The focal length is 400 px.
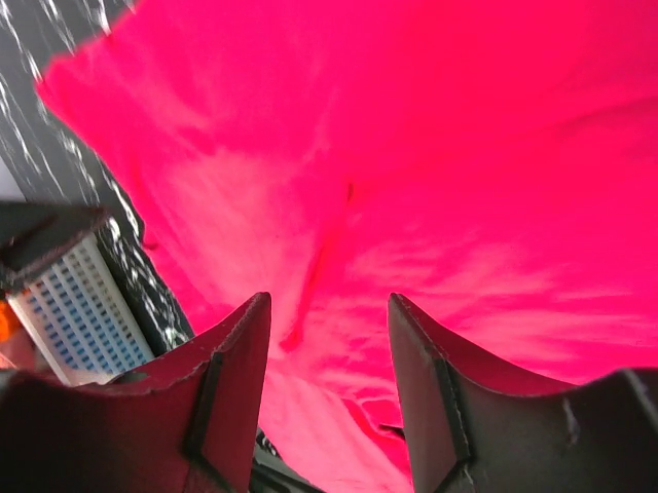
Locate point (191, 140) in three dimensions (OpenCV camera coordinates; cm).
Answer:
(-9.3, -7.3, 26.3)

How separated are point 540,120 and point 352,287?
13.3 cm

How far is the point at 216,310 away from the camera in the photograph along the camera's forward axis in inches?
13.98

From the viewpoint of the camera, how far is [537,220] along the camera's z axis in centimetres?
16.0

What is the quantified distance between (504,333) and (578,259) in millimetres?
52

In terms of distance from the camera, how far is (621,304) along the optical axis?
15.6 cm

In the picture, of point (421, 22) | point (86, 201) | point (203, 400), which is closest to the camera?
point (203, 400)

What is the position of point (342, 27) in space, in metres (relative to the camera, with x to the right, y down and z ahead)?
(0.004, -0.095, 0.169)

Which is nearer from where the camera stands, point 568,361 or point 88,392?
point 88,392

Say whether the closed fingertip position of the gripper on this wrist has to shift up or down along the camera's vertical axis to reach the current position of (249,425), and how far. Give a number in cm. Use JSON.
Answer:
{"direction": "down", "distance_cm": 3.0}

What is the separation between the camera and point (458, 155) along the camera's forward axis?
166 mm

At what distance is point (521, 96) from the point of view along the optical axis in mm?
142

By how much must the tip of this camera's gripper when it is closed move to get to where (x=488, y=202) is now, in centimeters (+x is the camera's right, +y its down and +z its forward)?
(6.7, -4.0, 1.9)

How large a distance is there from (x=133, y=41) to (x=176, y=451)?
27.1 centimetres

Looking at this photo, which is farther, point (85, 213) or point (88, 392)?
point (85, 213)

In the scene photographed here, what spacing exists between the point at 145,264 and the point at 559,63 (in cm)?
39.7

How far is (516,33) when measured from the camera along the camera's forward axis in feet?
0.44

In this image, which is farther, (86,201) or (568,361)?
(86,201)

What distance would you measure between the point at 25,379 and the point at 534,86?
0.518ft

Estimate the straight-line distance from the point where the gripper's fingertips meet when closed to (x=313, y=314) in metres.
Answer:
0.13

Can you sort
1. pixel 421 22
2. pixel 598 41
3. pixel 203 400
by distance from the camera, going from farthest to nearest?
pixel 421 22 > pixel 598 41 > pixel 203 400

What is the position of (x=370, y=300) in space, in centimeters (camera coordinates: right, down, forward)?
(2.2, 2.9, 23.5)

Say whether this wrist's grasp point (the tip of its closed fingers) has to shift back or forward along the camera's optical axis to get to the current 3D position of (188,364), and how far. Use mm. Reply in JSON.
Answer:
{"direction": "back", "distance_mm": 65}

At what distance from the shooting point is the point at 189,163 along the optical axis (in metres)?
0.28

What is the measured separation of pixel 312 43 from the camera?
0.18m

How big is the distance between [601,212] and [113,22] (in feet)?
1.00

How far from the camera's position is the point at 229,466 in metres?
0.09
